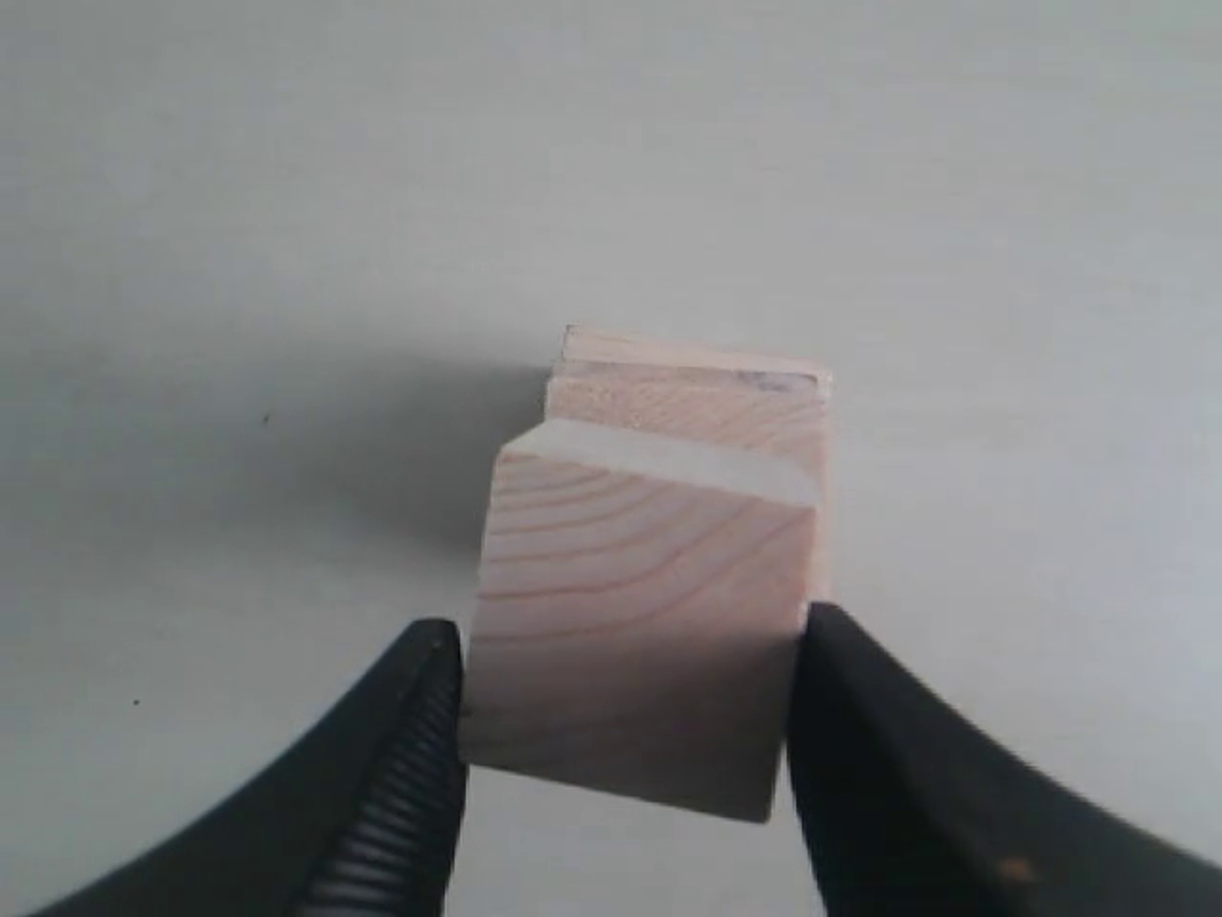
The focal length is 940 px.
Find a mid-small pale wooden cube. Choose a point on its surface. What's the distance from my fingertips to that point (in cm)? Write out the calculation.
Where the fingertips would meet: at (620, 685), depth: about 12.0 cm
Mid-small pale wooden cube: at (642, 568), depth: about 11.4 cm
Forward = object depth - fingertip depth = 11.4 - 12.0 = -0.6 cm
Right of the fingertips: about 0.3 cm
Down from the fingertips: about -1.6 cm
Straight-line distance = sqrt(forward^2 + right^2 + down^2) = sqrt((-0.6)^2 + 0.3^2 + (-1.6)^2) = 1.7 cm
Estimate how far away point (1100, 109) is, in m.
0.38
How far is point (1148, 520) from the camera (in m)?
0.36
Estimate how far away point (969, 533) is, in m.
0.36
